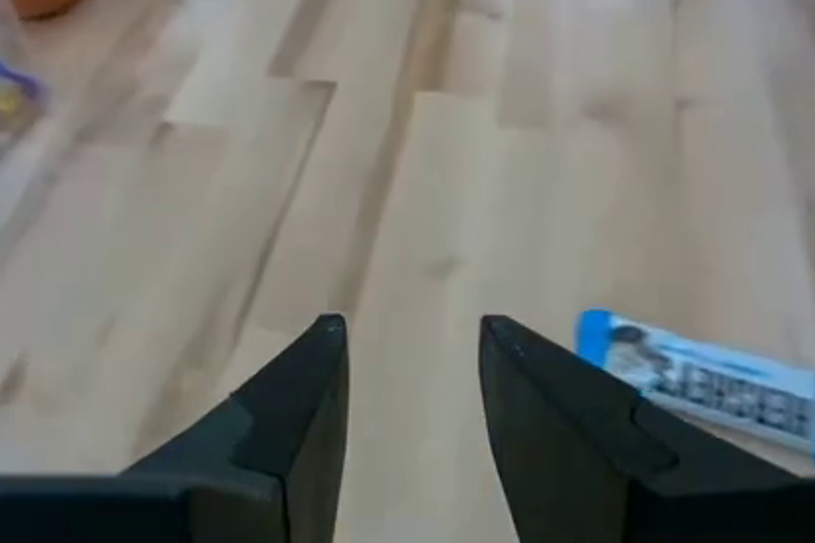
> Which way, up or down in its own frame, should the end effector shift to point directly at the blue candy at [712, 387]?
down
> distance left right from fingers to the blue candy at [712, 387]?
right 11.3 centimetres
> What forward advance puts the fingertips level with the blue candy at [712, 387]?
approximately 9.4 centimetres
